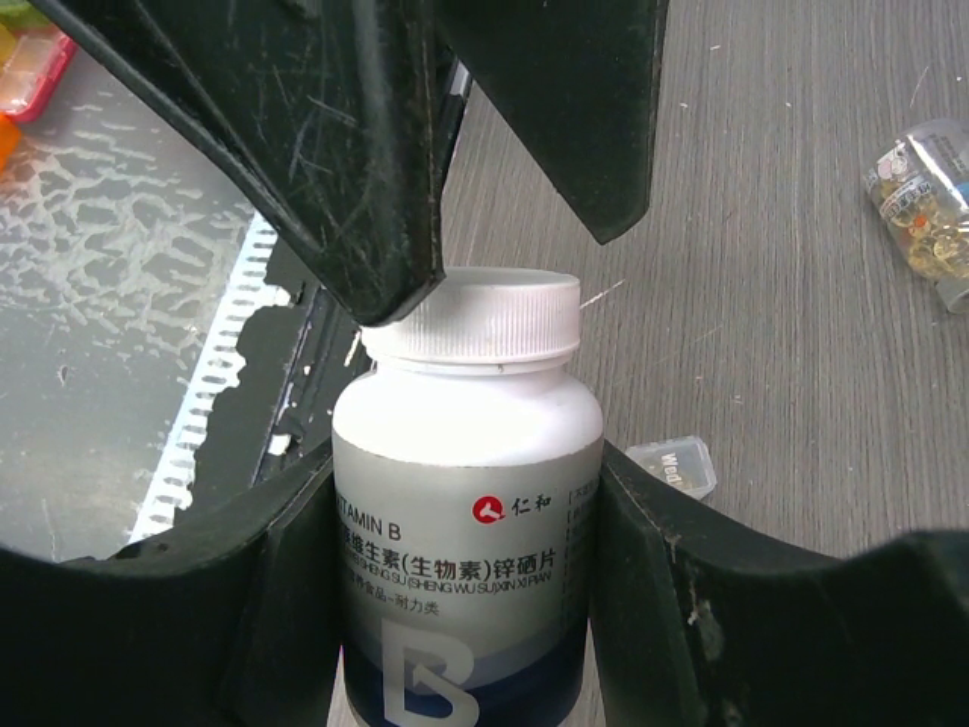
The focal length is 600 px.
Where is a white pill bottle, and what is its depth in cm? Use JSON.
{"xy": [470, 439], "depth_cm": 9.1}
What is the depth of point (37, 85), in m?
0.48
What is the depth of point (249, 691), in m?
0.07
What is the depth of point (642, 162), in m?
0.13
